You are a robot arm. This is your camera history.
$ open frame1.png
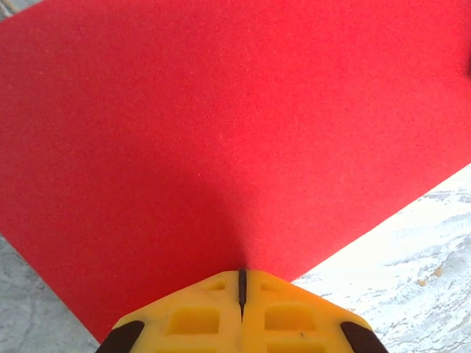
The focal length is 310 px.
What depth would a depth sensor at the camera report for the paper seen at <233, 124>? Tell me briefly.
It's about 3.1 in away.
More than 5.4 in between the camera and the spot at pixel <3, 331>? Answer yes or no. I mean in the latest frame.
no
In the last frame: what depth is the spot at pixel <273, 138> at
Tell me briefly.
The spot at pixel <273, 138> sits about 3.3 in away.
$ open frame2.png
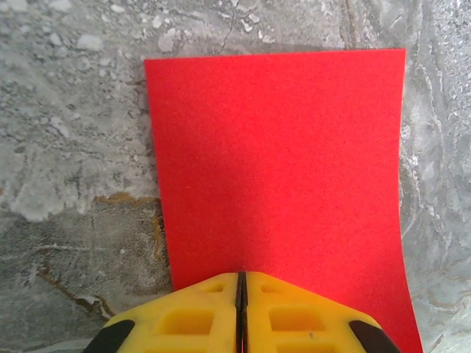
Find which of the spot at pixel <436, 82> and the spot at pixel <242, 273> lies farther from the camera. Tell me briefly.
The spot at pixel <436, 82>, by depth.
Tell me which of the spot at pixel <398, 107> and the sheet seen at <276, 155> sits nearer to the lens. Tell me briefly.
The sheet seen at <276, 155> is the nearer one.
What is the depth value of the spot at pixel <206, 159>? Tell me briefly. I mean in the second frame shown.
Looks like 3.0 in.
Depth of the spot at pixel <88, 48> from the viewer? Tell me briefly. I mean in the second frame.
The spot at pixel <88, 48> sits about 2.4 in away.
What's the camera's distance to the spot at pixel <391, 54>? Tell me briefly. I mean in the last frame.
It's about 4.0 in away.
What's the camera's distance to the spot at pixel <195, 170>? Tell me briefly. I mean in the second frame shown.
The spot at pixel <195, 170> sits about 3.0 in away.
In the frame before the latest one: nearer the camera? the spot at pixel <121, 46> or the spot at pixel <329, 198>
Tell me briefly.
It looks like the spot at pixel <121, 46> is nearer.
